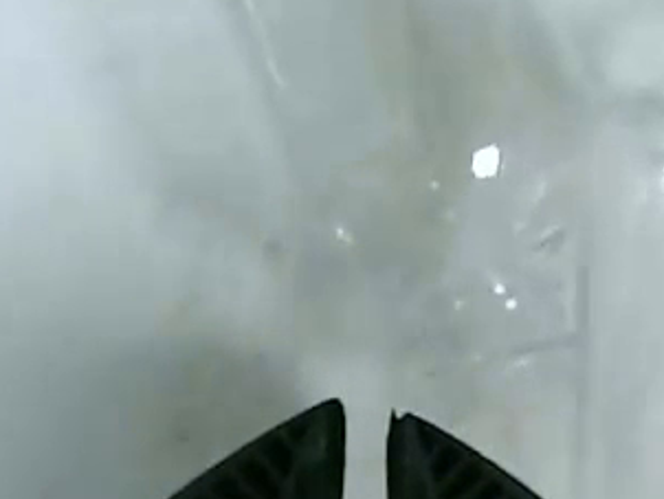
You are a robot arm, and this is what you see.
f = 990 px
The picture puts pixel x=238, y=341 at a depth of 14.6 cm.
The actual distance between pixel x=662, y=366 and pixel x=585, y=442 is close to 1.8 cm.
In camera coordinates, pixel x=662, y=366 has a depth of 15.0 cm.
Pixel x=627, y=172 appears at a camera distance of 15.6 cm.
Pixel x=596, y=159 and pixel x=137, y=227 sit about 7.2 cm from each other.
